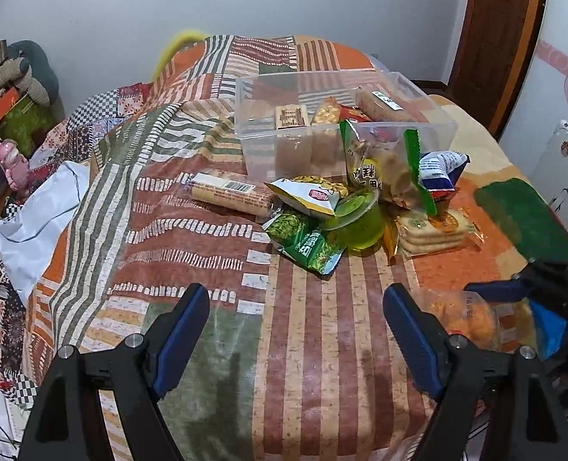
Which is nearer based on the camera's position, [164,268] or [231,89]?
[164,268]

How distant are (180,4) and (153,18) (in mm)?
168

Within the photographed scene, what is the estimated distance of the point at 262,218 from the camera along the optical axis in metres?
0.25

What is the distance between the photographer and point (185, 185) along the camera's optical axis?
0.29 m

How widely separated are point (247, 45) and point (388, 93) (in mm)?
495

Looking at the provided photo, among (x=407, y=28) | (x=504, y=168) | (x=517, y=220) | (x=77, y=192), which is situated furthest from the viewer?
(x=407, y=28)

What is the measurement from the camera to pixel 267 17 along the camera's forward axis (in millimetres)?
1199

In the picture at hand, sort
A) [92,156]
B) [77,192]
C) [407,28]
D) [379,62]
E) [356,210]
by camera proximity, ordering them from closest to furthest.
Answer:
1. [356,210]
2. [92,156]
3. [77,192]
4. [379,62]
5. [407,28]

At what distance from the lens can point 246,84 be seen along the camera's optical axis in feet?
1.08

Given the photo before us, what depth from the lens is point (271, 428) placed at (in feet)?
0.45

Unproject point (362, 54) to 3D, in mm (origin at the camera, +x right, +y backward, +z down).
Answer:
(238, -663, -544)

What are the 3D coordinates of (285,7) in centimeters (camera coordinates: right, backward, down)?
(-1.0, -117.2, -132.6)

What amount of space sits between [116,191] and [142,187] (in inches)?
1.92

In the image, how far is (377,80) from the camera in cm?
34.7

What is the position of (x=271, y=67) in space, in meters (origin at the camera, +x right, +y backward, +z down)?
(-0.038, -0.609, -0.429)

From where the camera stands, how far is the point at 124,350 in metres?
0.07

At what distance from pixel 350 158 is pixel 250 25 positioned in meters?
1.53

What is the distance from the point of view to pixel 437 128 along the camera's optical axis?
0.826 ft

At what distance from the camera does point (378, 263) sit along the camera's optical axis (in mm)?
217

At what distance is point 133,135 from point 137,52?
1335mm

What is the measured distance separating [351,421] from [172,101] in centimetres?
62.4

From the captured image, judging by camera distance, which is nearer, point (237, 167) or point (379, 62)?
point (237, 167)

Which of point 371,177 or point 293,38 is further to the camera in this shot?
point 293,38
